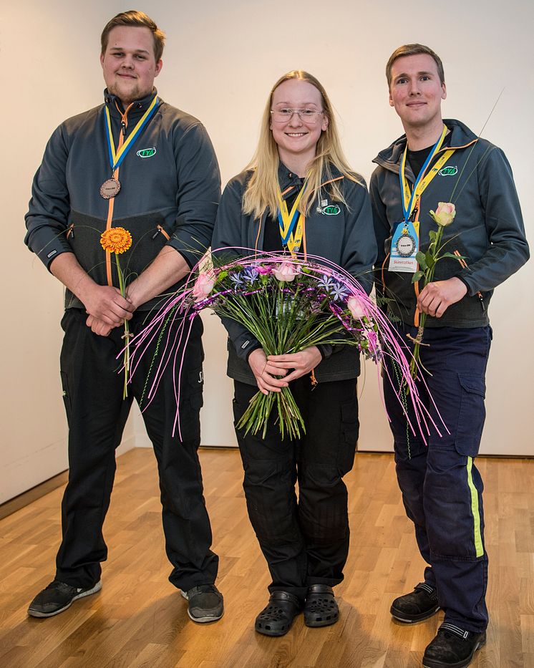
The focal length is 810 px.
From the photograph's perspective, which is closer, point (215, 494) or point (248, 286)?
point (248, 286)

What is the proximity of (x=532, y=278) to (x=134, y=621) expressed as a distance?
336 centimetres

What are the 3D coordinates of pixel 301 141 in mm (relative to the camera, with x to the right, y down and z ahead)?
(110, -626, 2631)

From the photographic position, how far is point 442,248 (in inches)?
106

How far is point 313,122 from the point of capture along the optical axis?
104 inches

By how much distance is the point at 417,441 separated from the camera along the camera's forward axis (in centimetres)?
283

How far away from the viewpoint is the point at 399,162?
2820mm

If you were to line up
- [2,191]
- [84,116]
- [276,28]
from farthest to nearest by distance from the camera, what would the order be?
[276,28]
[2,191]
[84,116]

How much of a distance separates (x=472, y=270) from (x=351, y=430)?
656 mm

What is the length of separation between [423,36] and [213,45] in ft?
4.45

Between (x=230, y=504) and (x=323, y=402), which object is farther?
(x=230, y=504)

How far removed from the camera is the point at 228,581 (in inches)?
127

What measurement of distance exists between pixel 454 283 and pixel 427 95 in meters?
0.67

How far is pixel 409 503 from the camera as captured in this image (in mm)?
2891

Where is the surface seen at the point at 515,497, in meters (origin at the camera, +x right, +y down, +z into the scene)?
(1.33, 0.87, 4.32)

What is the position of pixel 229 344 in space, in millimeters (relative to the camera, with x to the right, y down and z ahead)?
(-131, 35, 2824)

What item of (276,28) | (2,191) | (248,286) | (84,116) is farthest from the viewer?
(276,28)

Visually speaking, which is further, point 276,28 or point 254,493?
point 276,28

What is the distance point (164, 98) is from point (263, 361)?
3388 millimetres

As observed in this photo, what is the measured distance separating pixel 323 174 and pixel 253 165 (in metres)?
0.25

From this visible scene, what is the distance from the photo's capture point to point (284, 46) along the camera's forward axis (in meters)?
5.25

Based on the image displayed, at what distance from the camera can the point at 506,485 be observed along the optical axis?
4551mm

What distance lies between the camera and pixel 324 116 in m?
2.69
